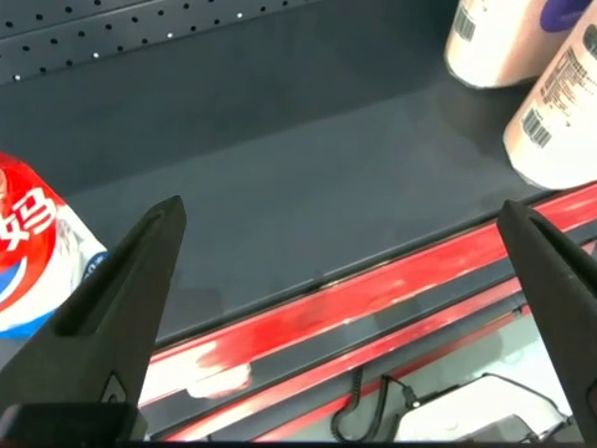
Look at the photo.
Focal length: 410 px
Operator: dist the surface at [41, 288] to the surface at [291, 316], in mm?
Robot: ~170 mm
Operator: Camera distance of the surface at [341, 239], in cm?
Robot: ~33.2 cm
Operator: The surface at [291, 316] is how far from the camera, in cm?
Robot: ~31.4 cm
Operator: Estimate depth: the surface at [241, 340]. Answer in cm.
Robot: ~31.2 cm
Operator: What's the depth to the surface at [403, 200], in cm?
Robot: ~34.7 cm
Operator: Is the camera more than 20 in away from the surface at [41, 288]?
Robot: No
